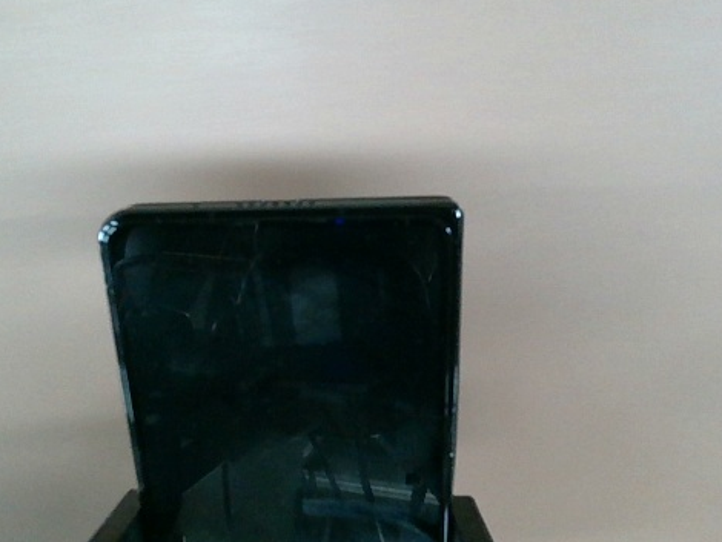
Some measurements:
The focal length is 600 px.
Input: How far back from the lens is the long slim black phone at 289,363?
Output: I'd estimate 12 centimeters.
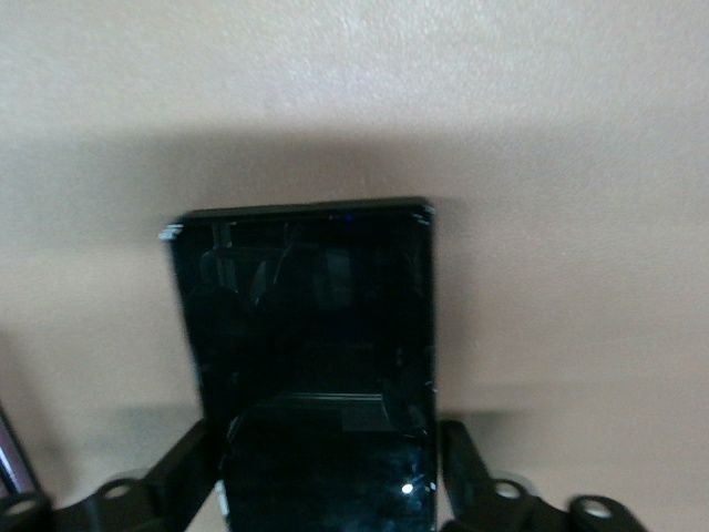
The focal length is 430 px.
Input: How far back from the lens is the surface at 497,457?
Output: I'd estimate 15 centimeters.
